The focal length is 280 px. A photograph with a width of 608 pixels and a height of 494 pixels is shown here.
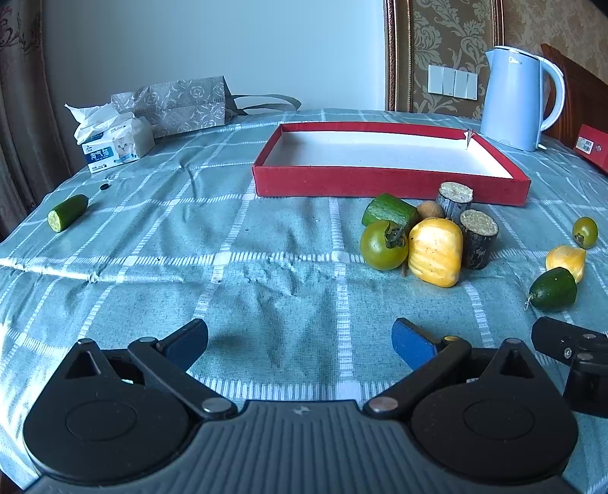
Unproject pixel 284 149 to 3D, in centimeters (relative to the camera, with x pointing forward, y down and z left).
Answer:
(39.5, -15.0, 2.4)

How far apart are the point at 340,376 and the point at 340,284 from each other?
0.066 metres

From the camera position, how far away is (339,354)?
14.5 cm

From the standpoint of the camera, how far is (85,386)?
5.4cm

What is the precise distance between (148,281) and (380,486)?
8.17 inches

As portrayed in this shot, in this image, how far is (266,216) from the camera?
26.1 cm

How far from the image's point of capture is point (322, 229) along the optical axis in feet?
0.785

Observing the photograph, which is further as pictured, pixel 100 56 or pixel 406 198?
pixel 100 56

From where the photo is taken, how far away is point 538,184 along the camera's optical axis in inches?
12.29

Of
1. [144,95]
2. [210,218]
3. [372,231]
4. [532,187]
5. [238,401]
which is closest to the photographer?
[238,401]

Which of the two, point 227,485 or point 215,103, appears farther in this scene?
point 215,103

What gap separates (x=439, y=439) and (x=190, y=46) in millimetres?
977

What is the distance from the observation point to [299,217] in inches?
9.93

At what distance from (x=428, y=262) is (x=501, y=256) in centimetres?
8.8

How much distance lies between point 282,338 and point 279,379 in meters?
0.026

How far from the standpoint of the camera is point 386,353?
0.143 meters

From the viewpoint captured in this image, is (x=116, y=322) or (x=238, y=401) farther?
(x=116, y=322)

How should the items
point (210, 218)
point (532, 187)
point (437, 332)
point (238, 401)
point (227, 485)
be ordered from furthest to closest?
1. point (532, 187)
2. point (210, 218)
3. point (437, 332)
4. point (238, 401)
5. point (227, 485)

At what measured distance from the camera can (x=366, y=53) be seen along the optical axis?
2.107 feet

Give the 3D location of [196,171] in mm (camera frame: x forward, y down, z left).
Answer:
(367, -114, 146)

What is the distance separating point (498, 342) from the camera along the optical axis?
0.449 ft

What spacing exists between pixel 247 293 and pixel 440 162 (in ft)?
1.053

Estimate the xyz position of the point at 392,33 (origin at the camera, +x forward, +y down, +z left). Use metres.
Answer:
(0.569, -0.593, -0.246)
